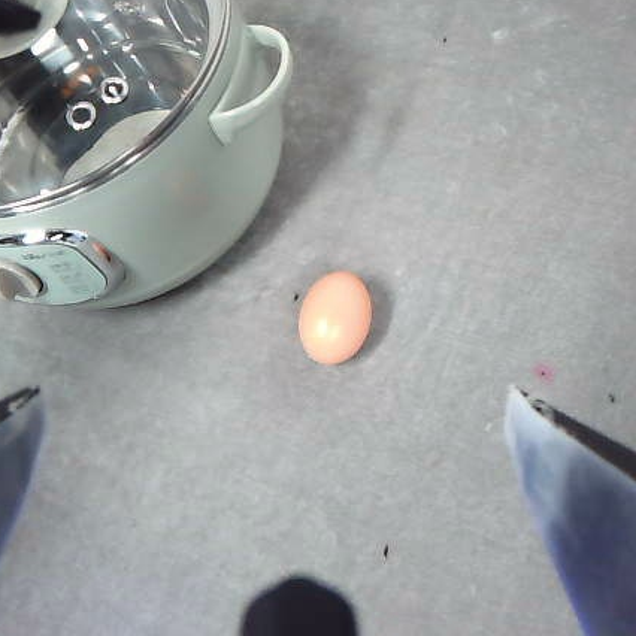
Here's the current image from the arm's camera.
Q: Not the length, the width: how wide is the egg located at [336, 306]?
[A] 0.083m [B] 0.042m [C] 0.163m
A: [B] 0.042m
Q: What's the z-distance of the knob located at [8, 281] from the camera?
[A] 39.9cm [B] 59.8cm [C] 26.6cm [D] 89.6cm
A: [A] 39.9cm
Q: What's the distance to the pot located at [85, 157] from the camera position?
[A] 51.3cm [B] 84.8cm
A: [A] 51.3cm
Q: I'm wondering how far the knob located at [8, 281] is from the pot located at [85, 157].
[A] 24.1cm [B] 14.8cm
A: [B] 14.8cm
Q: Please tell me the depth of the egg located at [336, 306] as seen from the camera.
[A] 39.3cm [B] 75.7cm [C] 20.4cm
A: [A] 39.3cm
